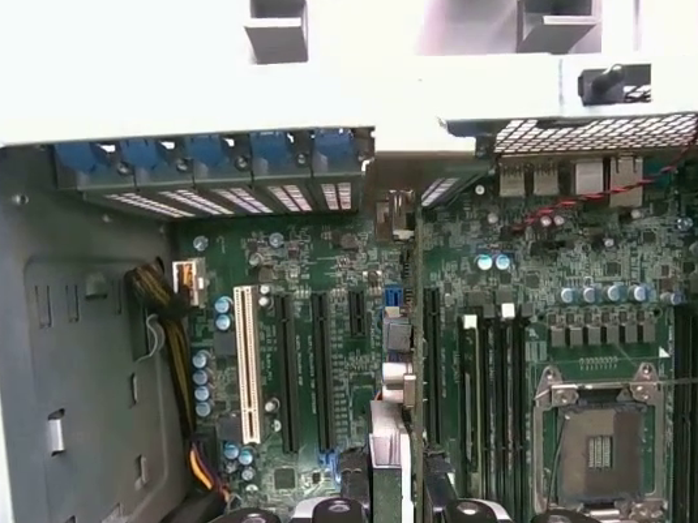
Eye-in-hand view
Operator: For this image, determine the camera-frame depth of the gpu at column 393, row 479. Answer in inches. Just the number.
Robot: 5.3
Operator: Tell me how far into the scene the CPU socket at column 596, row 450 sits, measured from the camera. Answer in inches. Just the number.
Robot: 11.6
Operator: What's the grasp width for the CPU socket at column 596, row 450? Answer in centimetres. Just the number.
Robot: 7.6
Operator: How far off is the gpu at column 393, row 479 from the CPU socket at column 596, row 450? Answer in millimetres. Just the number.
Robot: 207
